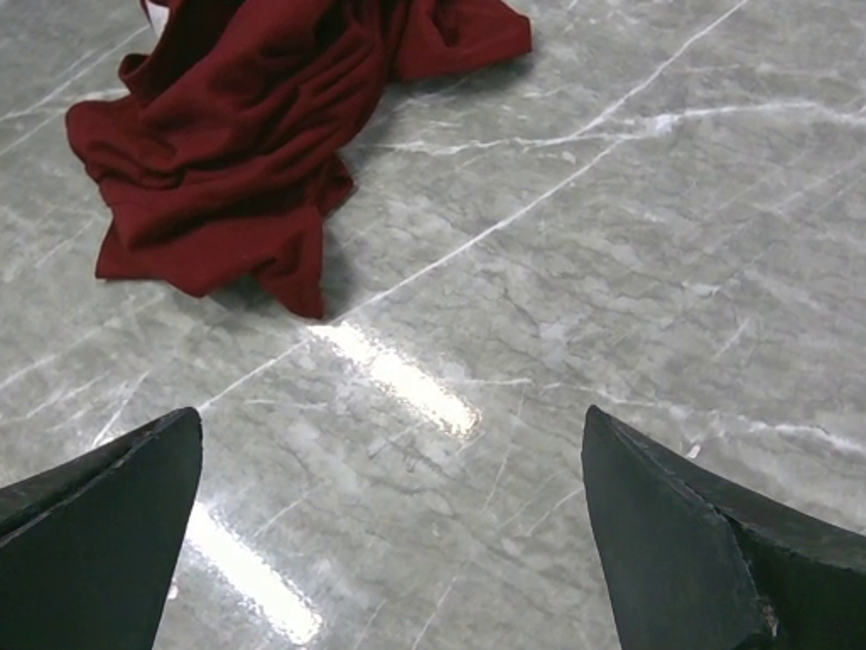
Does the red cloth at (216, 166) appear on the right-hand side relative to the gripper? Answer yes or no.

No

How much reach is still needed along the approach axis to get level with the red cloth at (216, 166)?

Something like 23.2 cm.

